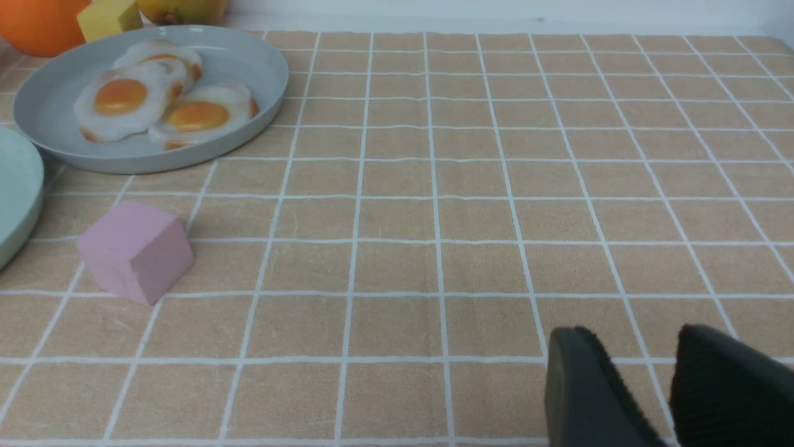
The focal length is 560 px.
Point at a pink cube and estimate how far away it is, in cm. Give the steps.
Position in the image: (133, 247)
Opposite edges: (99, 285), (177, 217)
Size in pixels = sqrt((177 - 99)**2 + (285 - 217)**2) = 103 px
Physical size ~ 5.3 cm
Distance = focal length * physical size / size in pixels = 560 * 5.3 / 103 = 28.8 cm
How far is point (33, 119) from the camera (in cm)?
38.6
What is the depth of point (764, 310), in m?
0.286
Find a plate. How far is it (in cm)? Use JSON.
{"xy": [244, 61], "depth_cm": 46.1}
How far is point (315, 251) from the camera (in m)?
0.314
